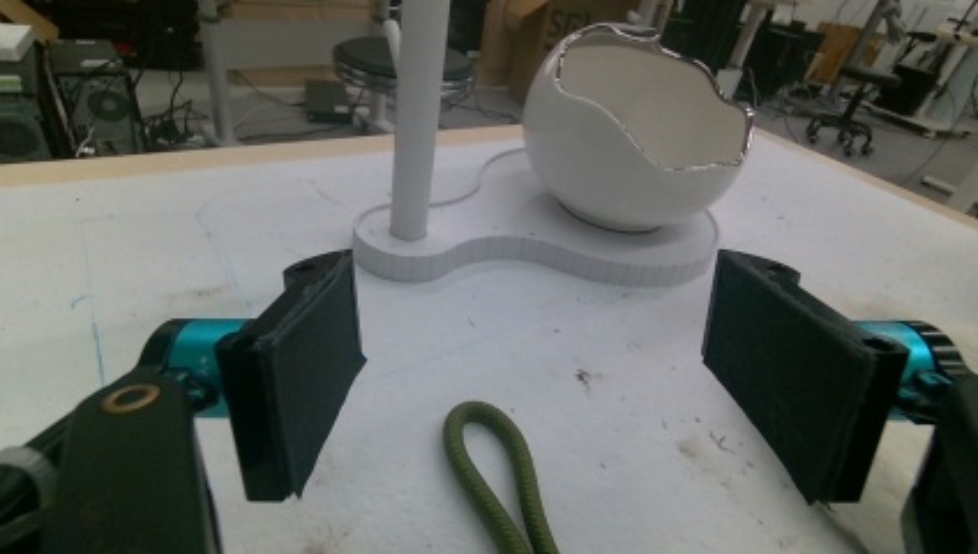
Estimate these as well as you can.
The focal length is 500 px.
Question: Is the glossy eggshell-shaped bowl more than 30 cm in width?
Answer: No.

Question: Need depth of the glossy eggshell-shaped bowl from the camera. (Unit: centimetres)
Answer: 25.5 cm.

